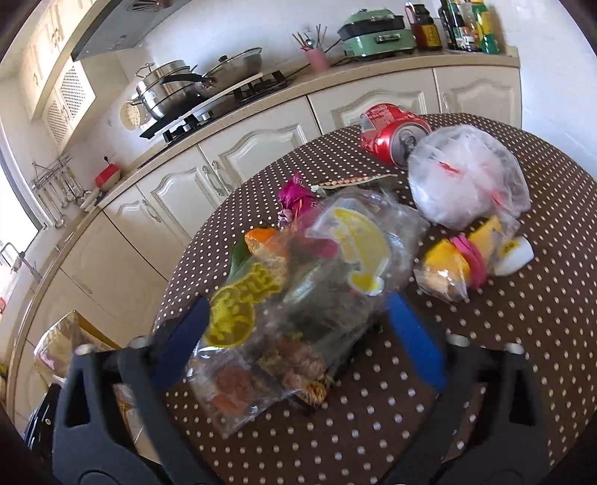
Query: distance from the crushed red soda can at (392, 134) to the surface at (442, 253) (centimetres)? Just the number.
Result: 14.2
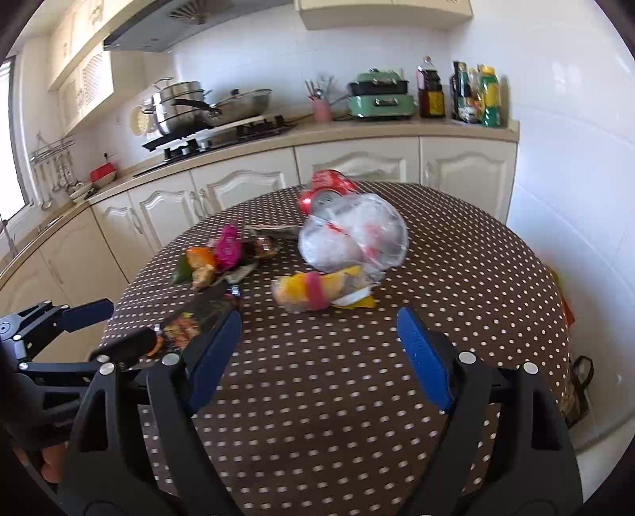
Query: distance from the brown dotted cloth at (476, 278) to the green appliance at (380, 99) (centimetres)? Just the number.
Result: 74.8
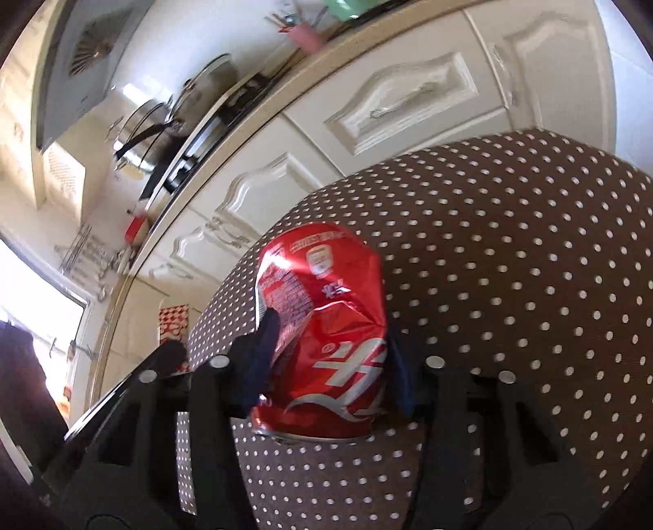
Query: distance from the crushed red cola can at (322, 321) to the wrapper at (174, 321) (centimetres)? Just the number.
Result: 12.8
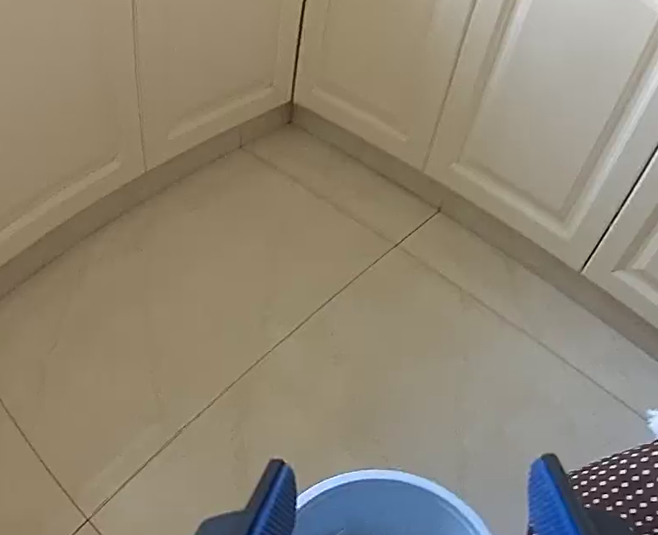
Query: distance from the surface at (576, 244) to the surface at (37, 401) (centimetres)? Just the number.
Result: 105.5
